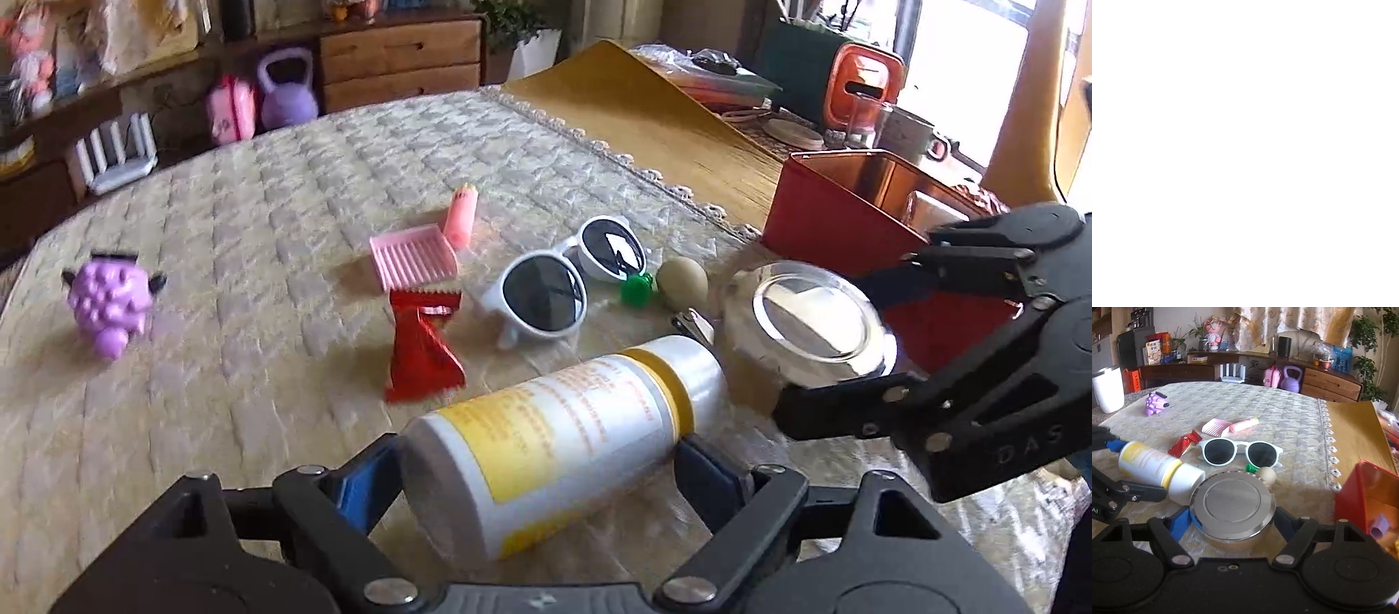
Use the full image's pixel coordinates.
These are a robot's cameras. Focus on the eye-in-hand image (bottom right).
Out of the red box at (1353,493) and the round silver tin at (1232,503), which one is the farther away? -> That would be the red box.
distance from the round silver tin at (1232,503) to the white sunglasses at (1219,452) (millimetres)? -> Approximately 134 mm.
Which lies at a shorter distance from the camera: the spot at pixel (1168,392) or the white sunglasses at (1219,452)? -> Pretty sure it's the white sunglasses at (1219,452).
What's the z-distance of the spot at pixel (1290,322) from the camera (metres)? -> Somewhere near 1.198 m.
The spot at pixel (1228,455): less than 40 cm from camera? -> yep
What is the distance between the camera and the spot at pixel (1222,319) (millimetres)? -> Looks like 1396 mm.
